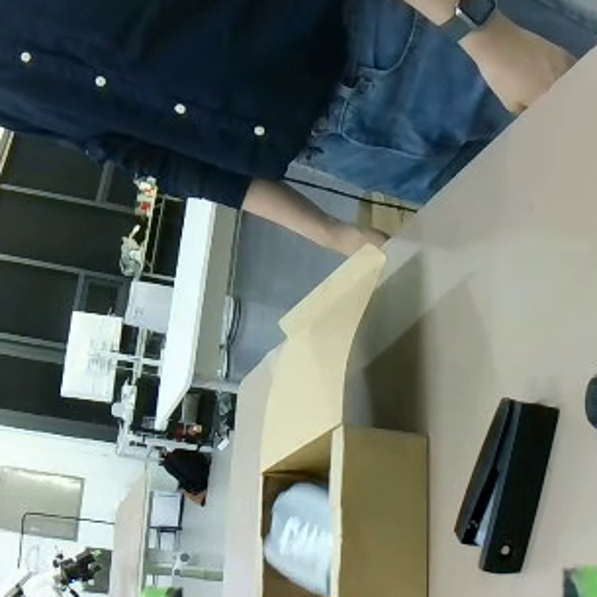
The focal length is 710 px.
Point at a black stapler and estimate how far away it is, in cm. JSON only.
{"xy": [507, 478], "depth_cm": 46.6}
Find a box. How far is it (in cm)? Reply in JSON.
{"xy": [372, 468], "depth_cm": 60.4}
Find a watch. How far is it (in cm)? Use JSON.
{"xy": [478, 4], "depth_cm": 63.4}
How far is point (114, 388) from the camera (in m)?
4.843
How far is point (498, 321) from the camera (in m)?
0.559
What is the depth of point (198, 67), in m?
0.706
